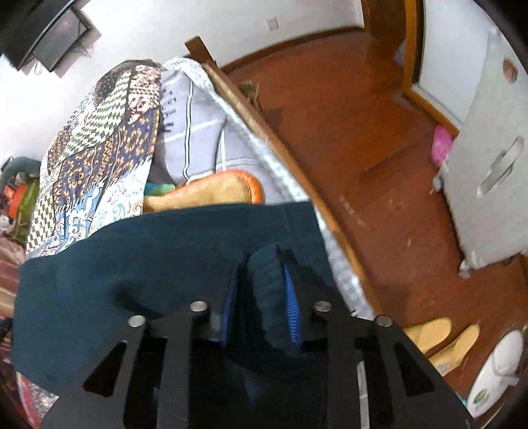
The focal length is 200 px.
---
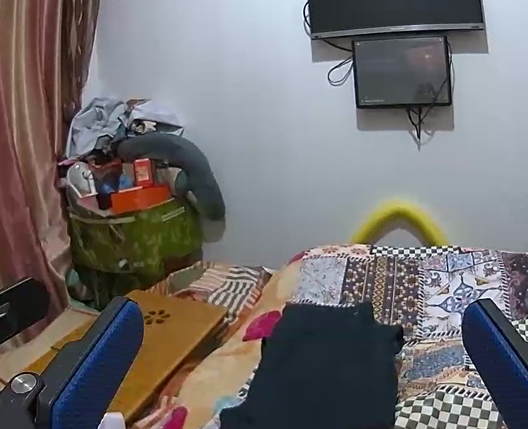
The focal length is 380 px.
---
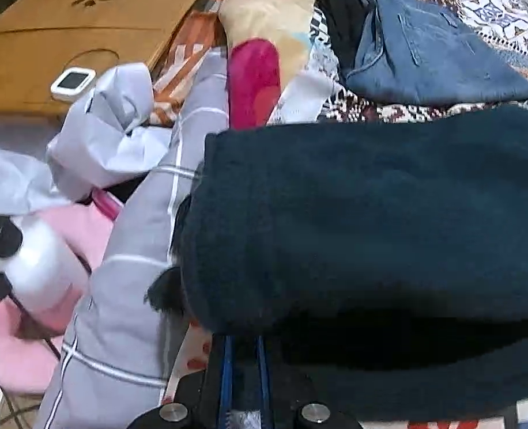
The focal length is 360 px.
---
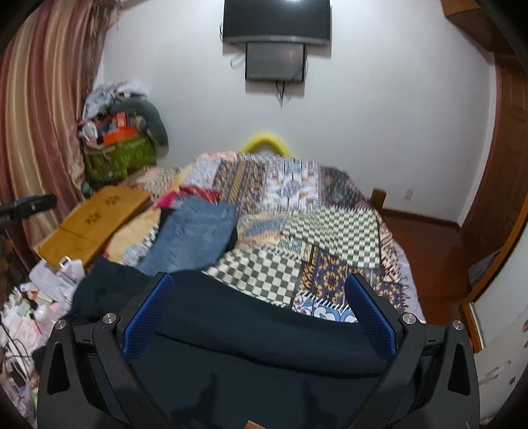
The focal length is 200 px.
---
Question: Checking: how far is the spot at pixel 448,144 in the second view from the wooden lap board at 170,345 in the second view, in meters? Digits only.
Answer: 1.296

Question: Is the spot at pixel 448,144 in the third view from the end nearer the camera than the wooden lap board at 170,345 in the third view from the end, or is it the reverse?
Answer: wooden lap board at 170,345 in the third view from the end

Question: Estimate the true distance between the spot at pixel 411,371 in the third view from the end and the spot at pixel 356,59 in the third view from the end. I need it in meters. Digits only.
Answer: 1.230

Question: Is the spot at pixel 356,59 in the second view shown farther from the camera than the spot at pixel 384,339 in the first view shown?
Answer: Yes.

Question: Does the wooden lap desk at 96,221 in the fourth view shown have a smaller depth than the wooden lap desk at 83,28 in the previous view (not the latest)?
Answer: No.

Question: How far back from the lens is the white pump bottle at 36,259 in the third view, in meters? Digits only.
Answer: 0.210

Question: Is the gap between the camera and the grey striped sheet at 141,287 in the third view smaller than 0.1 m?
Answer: No.

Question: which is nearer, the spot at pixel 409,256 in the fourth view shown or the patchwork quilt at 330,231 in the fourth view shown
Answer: patchwork quilt at 330,231 in the fourth view shown

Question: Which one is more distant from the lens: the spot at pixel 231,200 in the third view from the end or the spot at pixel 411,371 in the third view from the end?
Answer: spot at pixel 231,200 in the third view from the end

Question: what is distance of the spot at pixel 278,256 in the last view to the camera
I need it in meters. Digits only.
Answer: 0.404

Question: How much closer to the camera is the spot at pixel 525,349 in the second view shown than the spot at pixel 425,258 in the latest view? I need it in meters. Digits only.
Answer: 1.053

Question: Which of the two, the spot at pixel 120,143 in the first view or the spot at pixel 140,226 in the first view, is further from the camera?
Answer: spot at pixel 120,143 in the first view

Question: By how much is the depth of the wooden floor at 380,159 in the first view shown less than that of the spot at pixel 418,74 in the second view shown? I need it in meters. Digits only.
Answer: 0.683

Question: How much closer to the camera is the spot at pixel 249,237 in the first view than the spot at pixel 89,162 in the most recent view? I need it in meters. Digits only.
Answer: 1.143

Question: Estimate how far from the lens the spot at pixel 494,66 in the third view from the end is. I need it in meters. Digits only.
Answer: 1.264

